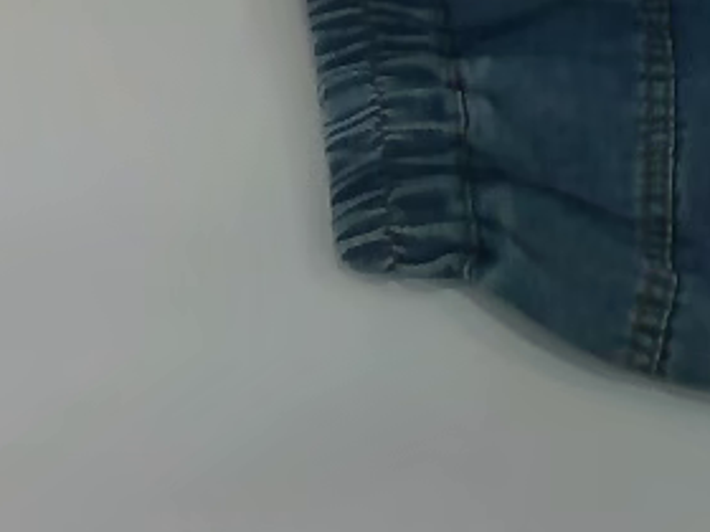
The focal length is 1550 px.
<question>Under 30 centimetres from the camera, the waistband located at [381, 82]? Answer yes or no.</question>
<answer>No</answer>
